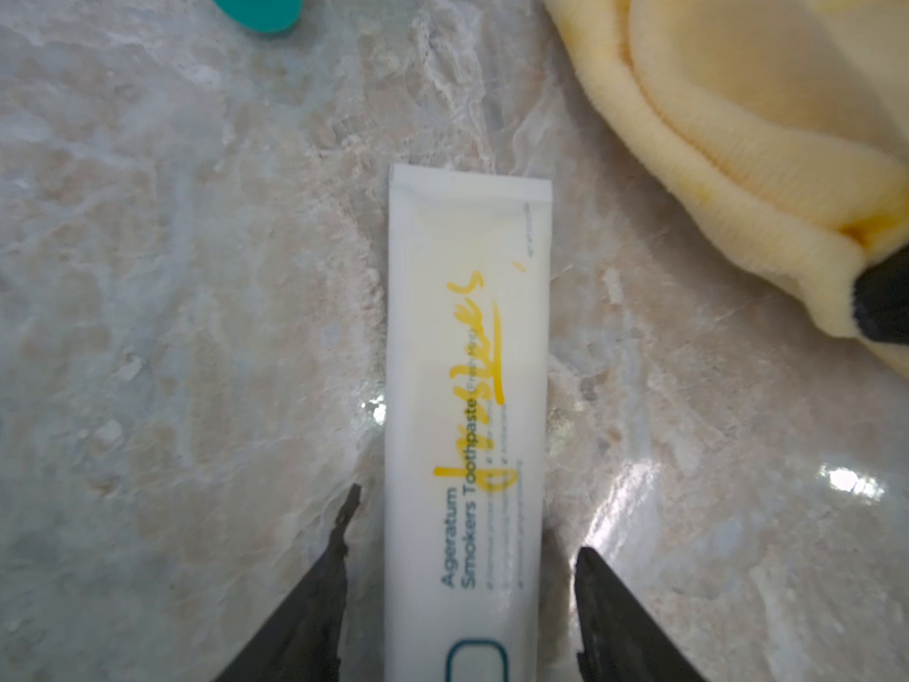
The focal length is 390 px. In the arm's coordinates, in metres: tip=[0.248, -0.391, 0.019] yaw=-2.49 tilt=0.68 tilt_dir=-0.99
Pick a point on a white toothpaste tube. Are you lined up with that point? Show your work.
White toothpaste tube: at (467, 224)
Where the gripper would land if it went straight down: (465, 556)
Gap right in the picture ≈ 0.001 m
Gap up in the picture ≈ 0.079 m
Picture right, in the arm's axes = (cos(yaw), sin(yaw)) = (cos(-2.49), sin(-2.49)) = (-0.795, -0.606)
Picture up, in the arm's axes = (-sin(yaw), cos(yaw)) = (0.606, -0.795)
Move = gap right * picture right + gap up * picture up = 0.001 * (-0.795, -0.606) + 0.079 * (0.606, -0.795) = (0.047, -0.063) m
Target = tip + move = (0.248, -0.391) + (0.047, -0.063) = (0.295, -0.454) m
Distance to move = sqrt(0.047^2 + (-0.063)^2) = 0.079 m
Lined up (within 0.02 m)? 0.079 >= 0.02, so no
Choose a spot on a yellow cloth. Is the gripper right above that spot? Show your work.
Yellow cloth: at (808, 111)
Where the gripper would land if it went straight down: (465, 556)
Gap right in the picture ≈ 0.094 m
Gap up in the picture ≈ 0.109 m
Picture right, in the arm's axes = (cos(yaw), sin(yaw)) = (cos(-2.49), sin(-2.49)) = (-0.795, -0.606)
Picture up, in the arm's axes = (-sin(yaw), cos(yaw)) = (0.606, -0.795)
Move = gap right * picture right + gap up * picture up = 0.094 * (-0.795, -0.606) + 0.109 * (0.606, -0.795) = (-0.009, -0.144) m
Target = tip + move = (0.248, -0.391) + (-0.009, -0.144) = (0.239, -0.535) m
Distance to move = sqrt((-0.009)^2 + (-0.144)^2) = 0.144 m
Lined up (within 0.02 m)? 0.144 >= 0.02, so no
